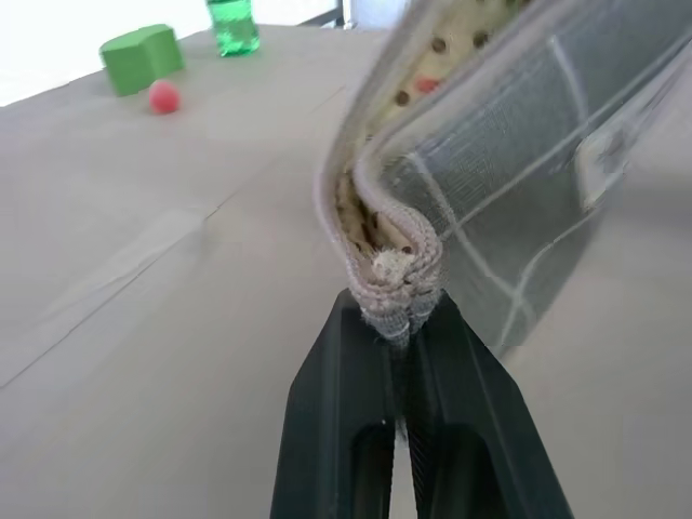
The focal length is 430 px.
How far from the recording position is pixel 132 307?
238 millimetres

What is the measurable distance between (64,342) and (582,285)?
0.268 metres

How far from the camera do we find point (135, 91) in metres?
0.521

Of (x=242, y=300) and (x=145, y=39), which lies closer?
(x=242, y=300)

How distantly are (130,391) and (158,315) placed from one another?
0.047 meters

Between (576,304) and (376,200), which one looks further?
(576,304)

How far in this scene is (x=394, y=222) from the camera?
0.249ft

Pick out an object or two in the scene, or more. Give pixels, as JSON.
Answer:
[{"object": "grey plaid pouch", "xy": [508, 183]}]

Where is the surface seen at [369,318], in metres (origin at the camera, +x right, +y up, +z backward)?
(0.004, -0.009, -0.069)

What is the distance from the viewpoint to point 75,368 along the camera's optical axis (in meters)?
0.211

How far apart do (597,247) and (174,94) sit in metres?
0.424

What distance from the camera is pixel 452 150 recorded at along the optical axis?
0.093m

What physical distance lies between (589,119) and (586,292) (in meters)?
0.114

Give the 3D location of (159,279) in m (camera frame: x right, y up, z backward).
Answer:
(-0.111, -0.011, -0.254)

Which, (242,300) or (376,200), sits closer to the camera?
(376,200)

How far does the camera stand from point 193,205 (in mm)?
310

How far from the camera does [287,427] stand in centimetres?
6.2

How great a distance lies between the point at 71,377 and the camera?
0.678 ft
